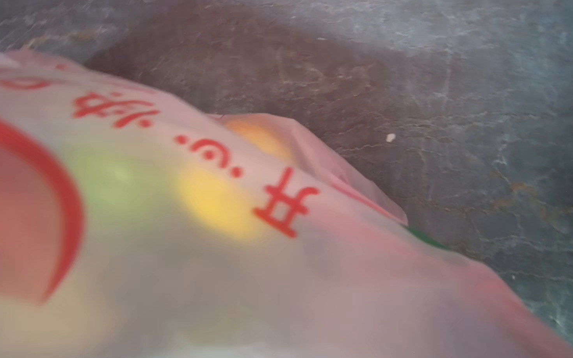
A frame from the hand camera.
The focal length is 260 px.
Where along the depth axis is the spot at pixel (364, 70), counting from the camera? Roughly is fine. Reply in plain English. Depth: 208 millimeters.
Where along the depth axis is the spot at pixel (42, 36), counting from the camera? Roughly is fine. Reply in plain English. Depth: 257 millimeters.
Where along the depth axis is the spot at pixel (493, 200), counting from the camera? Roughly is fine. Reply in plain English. Depth: 184 millimeters.
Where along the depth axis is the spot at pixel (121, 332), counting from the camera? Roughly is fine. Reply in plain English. Depth: 120 millimeters.
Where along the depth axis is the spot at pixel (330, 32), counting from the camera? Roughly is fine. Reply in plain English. Depth: 216 millimeters.
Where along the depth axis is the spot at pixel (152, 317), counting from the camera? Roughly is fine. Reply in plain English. Depth: 88 millimeters.
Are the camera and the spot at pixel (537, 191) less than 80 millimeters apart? no
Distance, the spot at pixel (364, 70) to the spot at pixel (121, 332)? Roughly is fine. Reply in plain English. Looks like 216 millimeters.
